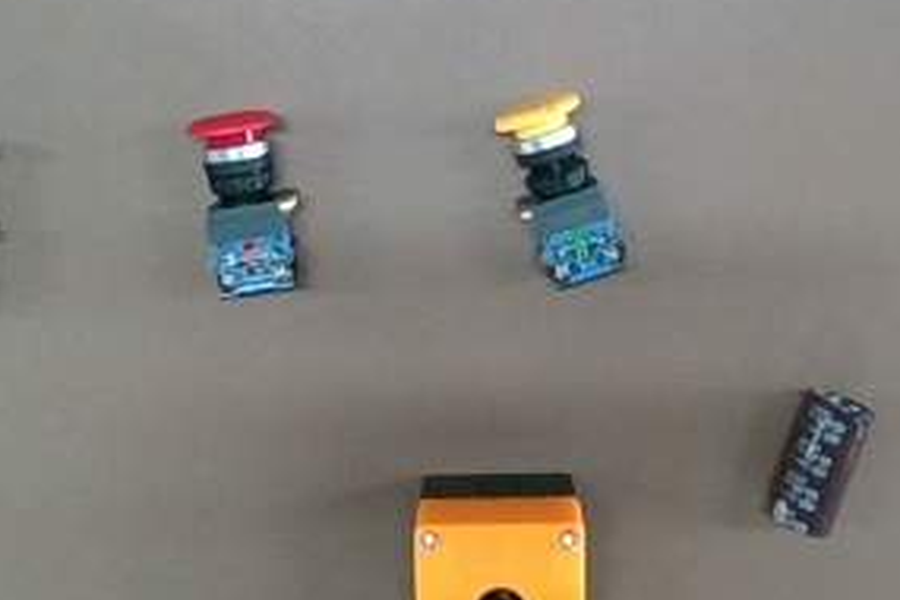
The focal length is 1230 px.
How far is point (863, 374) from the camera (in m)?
0.57
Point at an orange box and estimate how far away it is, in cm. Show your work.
Position in the image: (500, 538)
Opposite edges: (415, 585), (585, 585)
Apparent size = 585 - 415 = 170 px
Actual size: about 7.2 cm
Distance from the camera = focal length * actual size / apparent size = 1230 * 7.2 / 170 = 52.1 cm
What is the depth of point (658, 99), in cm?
54.8
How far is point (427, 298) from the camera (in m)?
0.56
